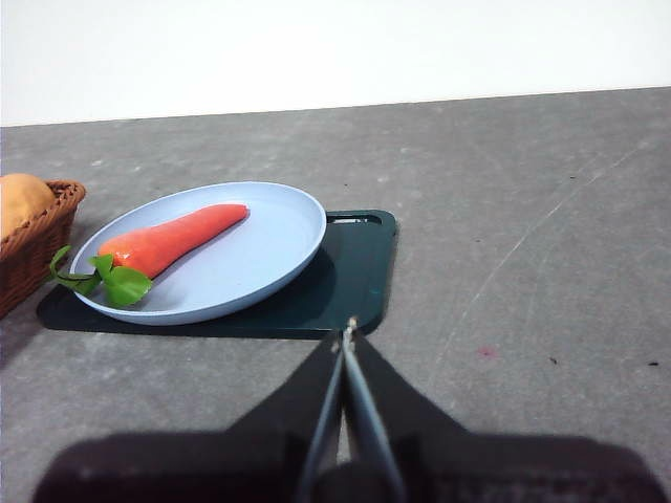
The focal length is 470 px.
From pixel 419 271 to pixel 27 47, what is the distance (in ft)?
2.613

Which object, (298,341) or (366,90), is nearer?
(298,341)

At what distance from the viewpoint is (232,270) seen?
1.232 feet

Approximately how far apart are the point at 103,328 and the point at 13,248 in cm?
8.6

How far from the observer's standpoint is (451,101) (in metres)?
0.709

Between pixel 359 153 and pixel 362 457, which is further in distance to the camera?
pixel 359 153

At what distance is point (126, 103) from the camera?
806 millimetres

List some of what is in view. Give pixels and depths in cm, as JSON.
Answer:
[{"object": "pale blue plate", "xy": [261, 263], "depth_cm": 37.9}, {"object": "carrot", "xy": [172, 239], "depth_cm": 37.8}]

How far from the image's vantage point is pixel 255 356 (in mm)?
308

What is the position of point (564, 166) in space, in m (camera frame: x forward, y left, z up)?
(0.483, -0.224, 0.086)

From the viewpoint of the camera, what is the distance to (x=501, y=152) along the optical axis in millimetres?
530

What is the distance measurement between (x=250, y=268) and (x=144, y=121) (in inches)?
21.67

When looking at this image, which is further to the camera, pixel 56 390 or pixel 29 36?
pixel 29 36

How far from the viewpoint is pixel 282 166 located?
57.1 cm

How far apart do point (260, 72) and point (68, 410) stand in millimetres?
592

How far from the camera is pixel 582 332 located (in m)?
0.292

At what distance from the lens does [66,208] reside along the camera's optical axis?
0.391m

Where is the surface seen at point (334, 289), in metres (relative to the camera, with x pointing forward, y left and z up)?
(0.350, 0.007, -0.030)
